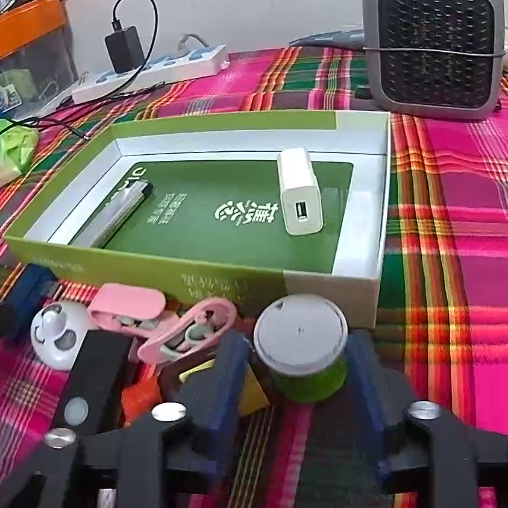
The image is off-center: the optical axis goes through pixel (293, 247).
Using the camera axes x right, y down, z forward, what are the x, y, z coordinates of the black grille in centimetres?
9.4, -17.6, 23.5

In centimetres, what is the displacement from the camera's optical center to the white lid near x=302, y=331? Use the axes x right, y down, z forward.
0.4, 3.0, 13.2

